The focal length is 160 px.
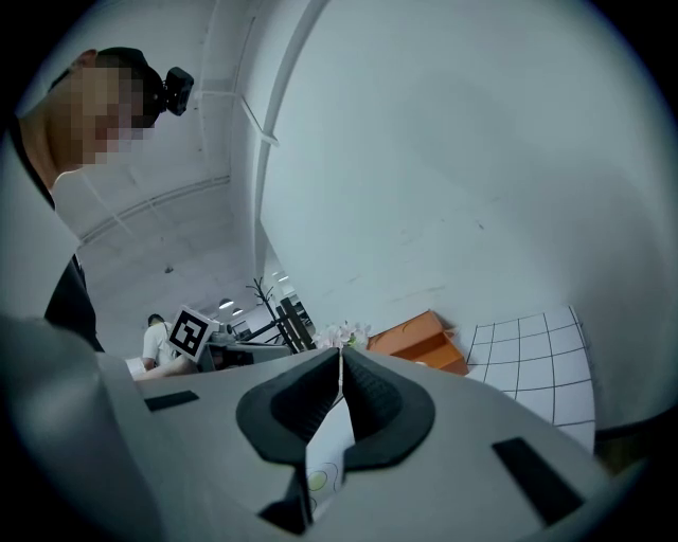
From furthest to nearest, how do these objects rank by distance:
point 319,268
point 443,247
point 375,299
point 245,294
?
point 245,294, point 319,268, point 375,299, point 443,247

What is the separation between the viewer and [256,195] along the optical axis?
1.339 m

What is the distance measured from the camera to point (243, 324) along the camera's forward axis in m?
4.966

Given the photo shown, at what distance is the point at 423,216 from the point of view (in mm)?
412

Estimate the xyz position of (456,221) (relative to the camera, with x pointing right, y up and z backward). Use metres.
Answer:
(0.295, 0.124, -0.349)

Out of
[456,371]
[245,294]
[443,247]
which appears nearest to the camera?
[456,371]

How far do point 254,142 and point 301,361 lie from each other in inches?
58.97

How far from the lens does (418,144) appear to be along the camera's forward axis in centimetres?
33.1

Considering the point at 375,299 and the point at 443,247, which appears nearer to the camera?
the point at 443,247

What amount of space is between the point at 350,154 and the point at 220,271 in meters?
5.215

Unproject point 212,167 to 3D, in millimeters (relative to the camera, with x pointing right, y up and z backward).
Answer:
(-1919, 1535, -1763)

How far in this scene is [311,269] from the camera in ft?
3.637

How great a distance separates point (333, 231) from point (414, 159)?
0.477m

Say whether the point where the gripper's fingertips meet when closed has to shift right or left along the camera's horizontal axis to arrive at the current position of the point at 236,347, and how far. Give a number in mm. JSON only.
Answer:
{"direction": "left", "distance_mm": 153}

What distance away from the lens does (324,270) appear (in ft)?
3.189

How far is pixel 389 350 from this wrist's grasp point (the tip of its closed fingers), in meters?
0.400

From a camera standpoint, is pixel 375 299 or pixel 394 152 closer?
pixel 394 152

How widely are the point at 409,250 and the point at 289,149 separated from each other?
2.787 ft

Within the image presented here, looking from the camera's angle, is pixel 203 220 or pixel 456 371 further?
pixel 203 220

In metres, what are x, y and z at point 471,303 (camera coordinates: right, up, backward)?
(0.378, -0.095, -0.380)

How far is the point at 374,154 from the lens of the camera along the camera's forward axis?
0.436 meters

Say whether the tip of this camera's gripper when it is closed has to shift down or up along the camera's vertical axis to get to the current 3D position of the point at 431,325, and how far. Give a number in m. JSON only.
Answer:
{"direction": "down", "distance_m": 0.109}

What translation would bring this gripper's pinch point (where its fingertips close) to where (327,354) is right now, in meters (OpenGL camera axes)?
(-0.001, -0.001, 0.010)

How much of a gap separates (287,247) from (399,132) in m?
1.170

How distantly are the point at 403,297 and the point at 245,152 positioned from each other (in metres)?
1.815

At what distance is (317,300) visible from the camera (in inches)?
50.01

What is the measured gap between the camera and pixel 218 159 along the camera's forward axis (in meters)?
1.704
